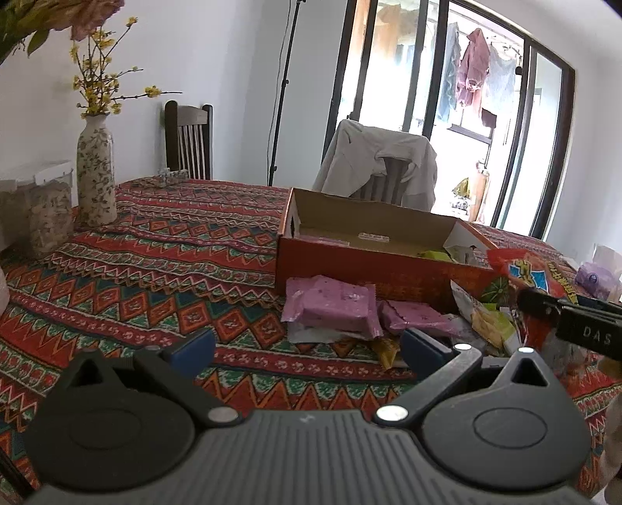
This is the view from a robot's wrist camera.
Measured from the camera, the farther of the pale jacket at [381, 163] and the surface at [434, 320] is the pale jacket at [381, 163].
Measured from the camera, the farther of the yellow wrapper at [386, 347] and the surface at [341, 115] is the surface at [341, 115].
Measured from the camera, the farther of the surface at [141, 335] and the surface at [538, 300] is the surface at [141, 335].
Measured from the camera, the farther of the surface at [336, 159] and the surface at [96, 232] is the surface at [336, 159].
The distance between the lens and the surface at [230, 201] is 60.3cm.
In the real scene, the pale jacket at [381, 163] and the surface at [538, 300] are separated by 119.0cm, point to point.
